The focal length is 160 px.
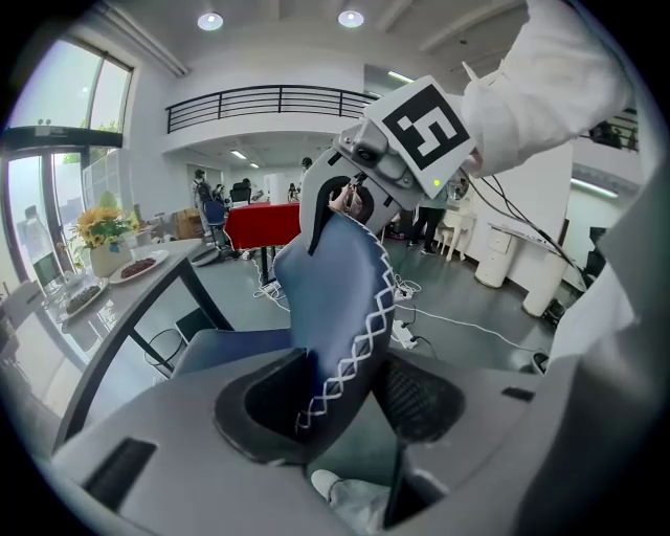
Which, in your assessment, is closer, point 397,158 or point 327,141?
point 397,158

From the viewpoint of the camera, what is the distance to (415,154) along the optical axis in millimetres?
102

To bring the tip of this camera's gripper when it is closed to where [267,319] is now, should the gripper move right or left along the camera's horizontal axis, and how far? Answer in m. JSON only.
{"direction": "left", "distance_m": 0.538}

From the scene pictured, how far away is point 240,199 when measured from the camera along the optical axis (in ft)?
10.40

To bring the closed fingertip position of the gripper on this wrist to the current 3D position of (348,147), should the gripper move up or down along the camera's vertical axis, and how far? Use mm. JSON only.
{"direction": "up", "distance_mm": 161}

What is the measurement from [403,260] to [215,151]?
6.19 metres

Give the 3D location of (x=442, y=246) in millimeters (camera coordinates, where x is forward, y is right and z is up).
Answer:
(2717, 2016, 453)

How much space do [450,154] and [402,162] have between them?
0.136ft

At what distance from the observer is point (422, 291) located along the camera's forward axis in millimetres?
1517

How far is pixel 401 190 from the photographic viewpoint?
0.463 feet

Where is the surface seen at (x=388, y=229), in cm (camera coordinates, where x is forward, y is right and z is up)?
(321.1, 108.0, 85.4)

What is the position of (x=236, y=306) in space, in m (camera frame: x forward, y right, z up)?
(1.194, -0.870, -0.311)

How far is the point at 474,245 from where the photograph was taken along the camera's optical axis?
2132mm

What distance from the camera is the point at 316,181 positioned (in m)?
0.14

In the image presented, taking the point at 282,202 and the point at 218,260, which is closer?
the point at 282,202

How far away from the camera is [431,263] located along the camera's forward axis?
2145 mm

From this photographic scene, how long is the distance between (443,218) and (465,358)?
7.388 feet

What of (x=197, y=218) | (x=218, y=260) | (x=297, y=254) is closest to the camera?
(x=297, y=254)

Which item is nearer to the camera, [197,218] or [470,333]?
[470,333]

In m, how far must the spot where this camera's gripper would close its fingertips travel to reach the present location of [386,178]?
0.15

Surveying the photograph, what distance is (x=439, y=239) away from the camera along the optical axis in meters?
2.62

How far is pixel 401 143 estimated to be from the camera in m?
0.10

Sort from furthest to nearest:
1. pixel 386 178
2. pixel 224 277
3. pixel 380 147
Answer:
pixel 224 277 → pixel 386 178 → pixel 380 147

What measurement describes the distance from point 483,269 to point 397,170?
2.41 metres

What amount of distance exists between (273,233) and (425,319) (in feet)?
4.51

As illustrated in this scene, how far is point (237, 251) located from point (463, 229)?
3.50 m

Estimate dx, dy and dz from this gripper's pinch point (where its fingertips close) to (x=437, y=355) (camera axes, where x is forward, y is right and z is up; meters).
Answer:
(0.751, 0.640, -0.508)
